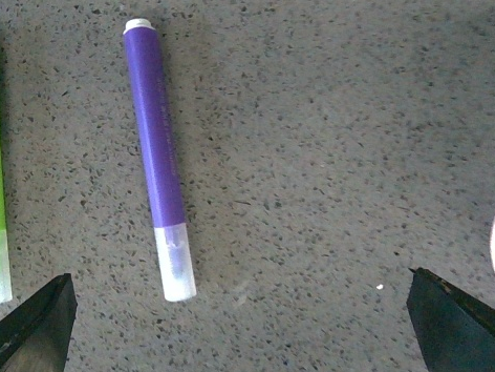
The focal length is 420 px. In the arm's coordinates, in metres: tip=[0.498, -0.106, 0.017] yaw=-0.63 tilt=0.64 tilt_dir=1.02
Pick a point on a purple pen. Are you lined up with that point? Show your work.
Purple pen: at (141, 38)
Where the gripper would land, going straight down: (225, 267)
Error right in the picture: about -0.041 m
Error up in the picture: about 0.106 m
Picture right, in the arm's axes = (cos(yaw), sin(yaw)) = (cos(-0.63), sin(-0.63)) = (0.808, -0.589)
Picture up, in the arm's axes = (-sin(yaw), cos(yaw)) = (0.589, 0.808)
Move = error right * picture right + error up * picture up = -0.041 * (0.808, -0.589) + 0.106 * (0.589, 0.808) = (0.029, 0.110) m
Target = tip + move = (0.498, -0.106) + (0.029, 0.110) = (0.527, 0.004) m
Distance to move = sqrt(0.029^2 + 0.110^2) = 0.114 m
Lined up (within 0.02 m)? 0.114 >= 0.02, so no
